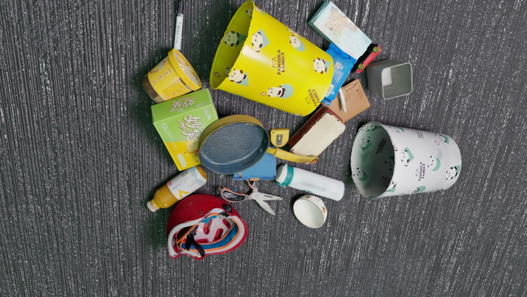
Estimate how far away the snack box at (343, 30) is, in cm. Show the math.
Edges: (317, 10), (364, 52)
Physical size ≈ 17.6 cm
Size in pixels = √((364 − 317)² + (52 − 10)²) = 63 px
Focal length ≈ 380 px
Distance from the camera = focal length × physical size / size in pixels = 380 × 17.6 / 63 = 106.2 cm
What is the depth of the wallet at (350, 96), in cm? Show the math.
Edges: (323, 106), (360, 83)
Physical size ≈ 13.3 cm
Size in pixels = √((360 − 323)² + (106 − 83)²) = 44 px
Distance from the camera = focal length × physical size / size in pixels = 380 × 13.3 / 44 = 114.9 cm
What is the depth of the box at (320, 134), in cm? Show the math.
Edges: (292, 152), (333, 111)
Physical size ≈ 17.2 cm
Size in pixels = √((333 − 292)² + (152 − 111)²) = 58 px
Distance from the camera = focal length × physical size / size in pixels = 380 × 17.2 / 58 = 112.7 cm
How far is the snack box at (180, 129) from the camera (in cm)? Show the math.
Edges: (176, 97), (199, 164)
Physical size ≈ 19.2 cm
Size in pixels = √((199 − 176)² + (164 − 97)²) = 71 px
Distance from the camera = focal length × physical size / size in pixels = 380 × 19.2 / 71 = 102.8 cm
